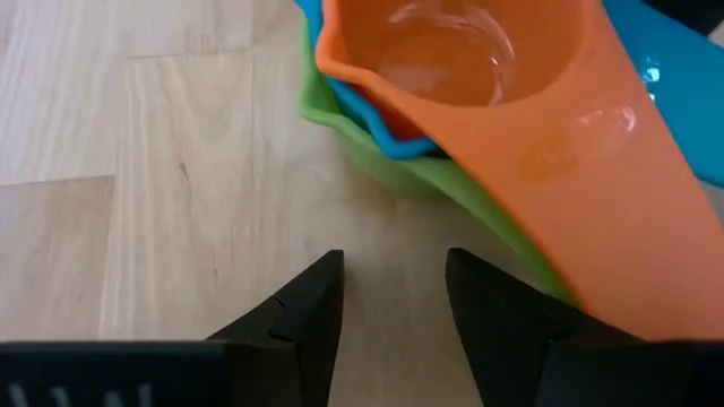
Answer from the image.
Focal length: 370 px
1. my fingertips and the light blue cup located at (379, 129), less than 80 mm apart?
yep
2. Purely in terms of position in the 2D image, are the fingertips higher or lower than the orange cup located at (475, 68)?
lower
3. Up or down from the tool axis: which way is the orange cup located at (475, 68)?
up
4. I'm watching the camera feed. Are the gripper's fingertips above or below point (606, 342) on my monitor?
above
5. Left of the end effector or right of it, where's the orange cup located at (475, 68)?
right
